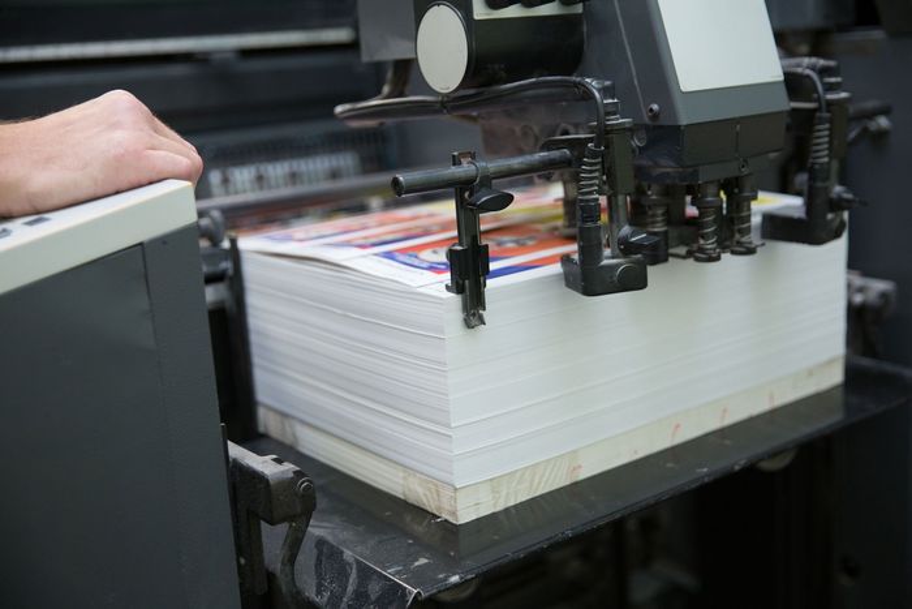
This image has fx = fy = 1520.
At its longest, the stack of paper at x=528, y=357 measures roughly 0.53m.
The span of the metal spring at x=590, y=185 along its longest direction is 0.07m.
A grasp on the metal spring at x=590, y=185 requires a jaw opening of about 0.02m.
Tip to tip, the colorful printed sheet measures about 0.53m.
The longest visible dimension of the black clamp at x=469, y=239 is 0.14m.
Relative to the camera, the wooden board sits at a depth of 1.34m.
